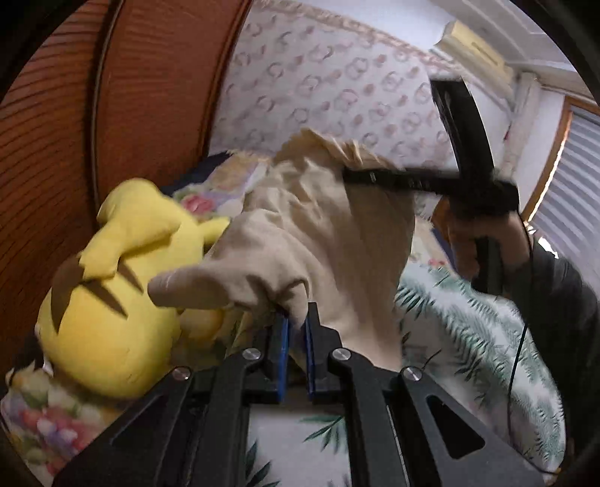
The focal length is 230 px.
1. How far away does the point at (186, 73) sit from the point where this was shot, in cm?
56.4
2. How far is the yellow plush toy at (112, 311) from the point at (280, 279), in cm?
23.9
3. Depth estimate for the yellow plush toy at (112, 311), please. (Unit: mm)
202
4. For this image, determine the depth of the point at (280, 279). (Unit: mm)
112
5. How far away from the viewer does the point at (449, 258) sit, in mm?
1082
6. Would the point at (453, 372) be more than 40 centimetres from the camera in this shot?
Nope
